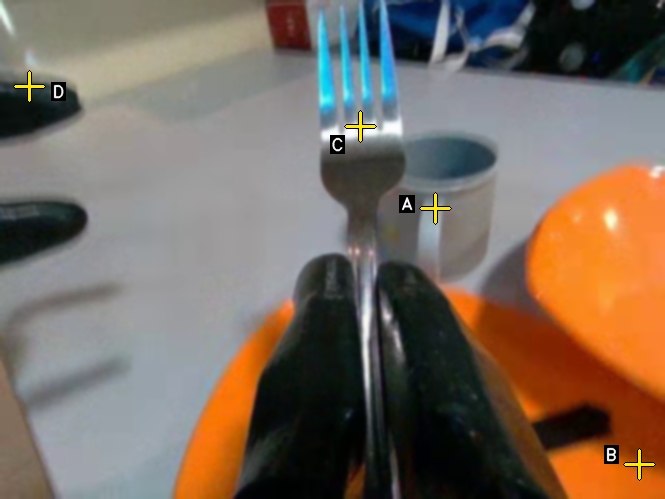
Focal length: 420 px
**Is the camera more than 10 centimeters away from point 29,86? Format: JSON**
{"value": true}

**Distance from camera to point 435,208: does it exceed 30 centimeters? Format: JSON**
{"value": false}

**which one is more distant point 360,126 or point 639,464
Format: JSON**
{"value": "point 639,464"}

